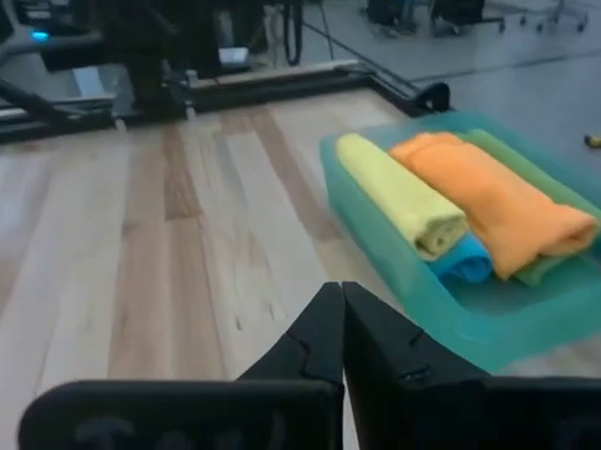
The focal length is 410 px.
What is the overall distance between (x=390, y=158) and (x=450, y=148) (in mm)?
63

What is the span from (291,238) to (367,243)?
7.5 cm

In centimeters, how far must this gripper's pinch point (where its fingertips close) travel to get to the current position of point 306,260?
25.2

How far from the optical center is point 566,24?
371.8 centimetres

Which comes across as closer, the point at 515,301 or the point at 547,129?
the point at 515,301

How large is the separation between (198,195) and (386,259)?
0.234 m

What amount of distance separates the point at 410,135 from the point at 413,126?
0.011 m

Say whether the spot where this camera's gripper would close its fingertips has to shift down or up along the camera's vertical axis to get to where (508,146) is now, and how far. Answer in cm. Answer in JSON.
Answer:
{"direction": "up", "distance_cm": 9.5}

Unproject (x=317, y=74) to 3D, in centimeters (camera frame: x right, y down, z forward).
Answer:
(3.1, -27.6, 74.4)

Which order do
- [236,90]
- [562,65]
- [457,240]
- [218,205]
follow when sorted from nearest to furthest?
[457,240], [218,205], [236,90], [562,65]

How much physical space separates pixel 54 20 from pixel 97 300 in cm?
31.7

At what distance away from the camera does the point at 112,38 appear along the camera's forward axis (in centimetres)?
57.1

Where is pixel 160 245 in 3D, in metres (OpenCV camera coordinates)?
(-0.132, 0.020, 0.383)

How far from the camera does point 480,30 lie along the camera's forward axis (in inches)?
142.11

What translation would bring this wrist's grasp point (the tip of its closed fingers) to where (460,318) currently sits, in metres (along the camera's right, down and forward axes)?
(0.083, 0.036, 0.127)

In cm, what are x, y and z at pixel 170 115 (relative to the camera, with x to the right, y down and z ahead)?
(-20.1, -17.0, 62.8)

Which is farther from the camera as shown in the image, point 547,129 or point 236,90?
point 547,129

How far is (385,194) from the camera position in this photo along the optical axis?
1.070 ft

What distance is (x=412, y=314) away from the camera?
0.975 ft

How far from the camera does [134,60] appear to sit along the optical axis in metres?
0.594

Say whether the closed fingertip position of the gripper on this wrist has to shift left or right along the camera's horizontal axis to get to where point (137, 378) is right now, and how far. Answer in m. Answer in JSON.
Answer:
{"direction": "left", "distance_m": 0.119}

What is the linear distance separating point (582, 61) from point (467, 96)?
122.4 centimetres

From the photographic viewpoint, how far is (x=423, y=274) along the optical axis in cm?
26.3

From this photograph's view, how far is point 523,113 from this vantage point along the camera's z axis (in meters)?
2.279

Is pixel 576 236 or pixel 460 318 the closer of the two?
pixel 460 318

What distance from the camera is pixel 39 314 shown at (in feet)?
1.040

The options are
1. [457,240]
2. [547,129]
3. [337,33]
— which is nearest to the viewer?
[457,240]
